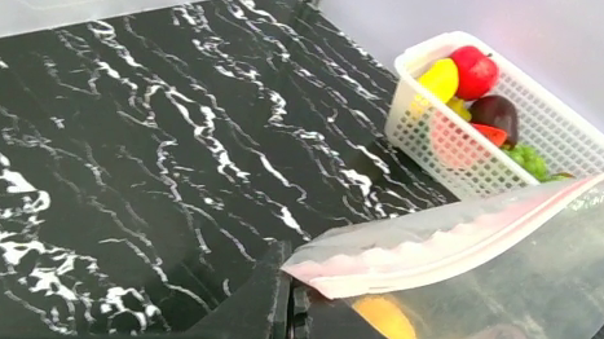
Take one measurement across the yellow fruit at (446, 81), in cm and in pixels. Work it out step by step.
Physical size ≈ 4.7 cm
Edge pixels: (431, 66), (456, 91)
Apparent size = √((456 - 431)² + (91 - 66)²) = 35 px
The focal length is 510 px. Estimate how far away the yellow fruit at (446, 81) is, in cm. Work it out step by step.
Depth = focal length · physical size / apparent size = 510 · 4.7 / 35 = 68.5 cm
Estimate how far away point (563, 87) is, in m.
0.739
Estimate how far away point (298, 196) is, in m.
0.550
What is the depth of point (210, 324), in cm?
9.0
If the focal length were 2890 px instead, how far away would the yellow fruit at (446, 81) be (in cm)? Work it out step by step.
Depth = focal length · physical size / apparent size = 2890 · 4.7 / 35 = 388.1 cm
